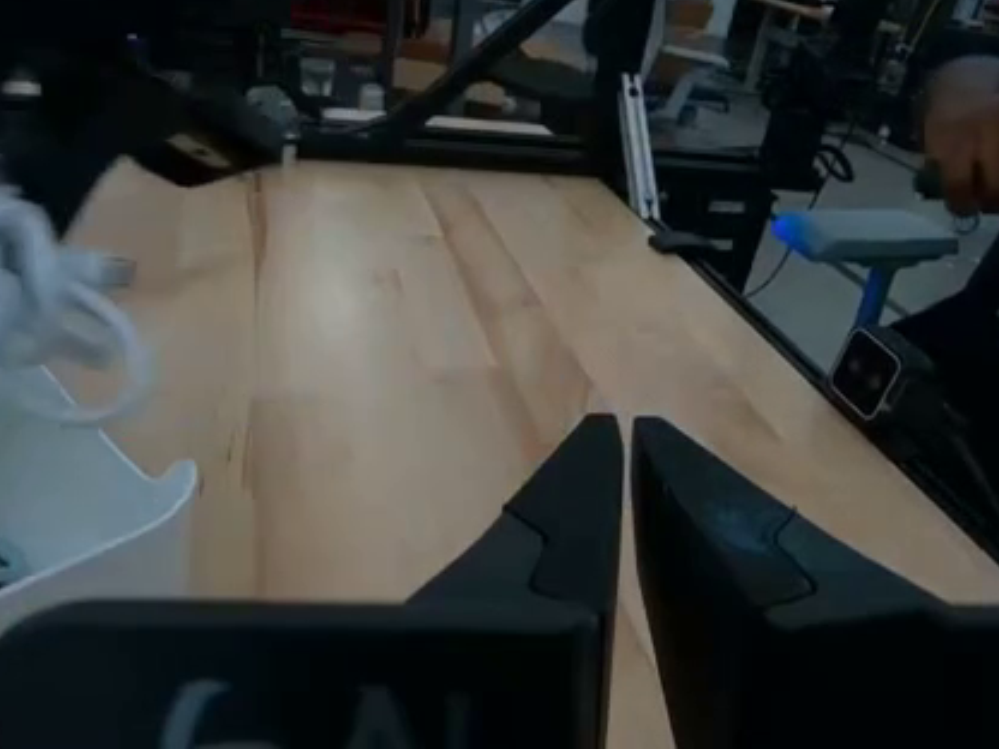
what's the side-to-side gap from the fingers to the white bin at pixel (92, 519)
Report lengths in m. I'd say 0.163 metres left.
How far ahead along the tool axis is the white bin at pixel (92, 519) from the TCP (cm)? About 11.5 centimetres along the axis.
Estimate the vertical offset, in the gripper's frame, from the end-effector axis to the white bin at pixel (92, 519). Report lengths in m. You'd move 0.088 metres down.
